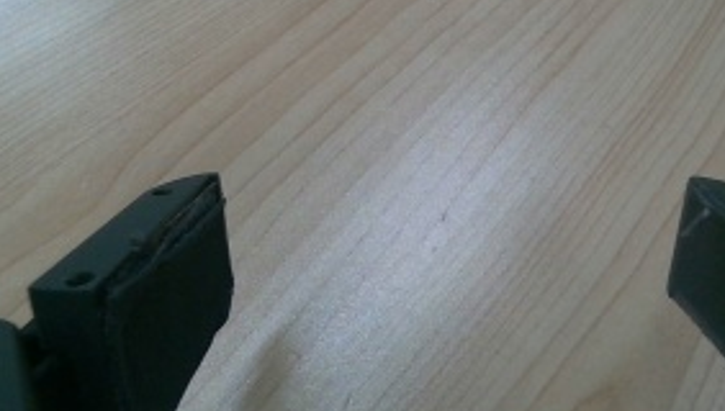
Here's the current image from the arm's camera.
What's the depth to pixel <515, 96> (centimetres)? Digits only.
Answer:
16
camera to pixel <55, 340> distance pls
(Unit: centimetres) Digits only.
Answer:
7
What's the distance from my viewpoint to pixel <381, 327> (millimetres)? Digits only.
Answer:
128
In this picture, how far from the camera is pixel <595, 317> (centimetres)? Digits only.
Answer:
13
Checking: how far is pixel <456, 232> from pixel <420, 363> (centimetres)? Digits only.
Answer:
3
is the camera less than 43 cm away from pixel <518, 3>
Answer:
Yes
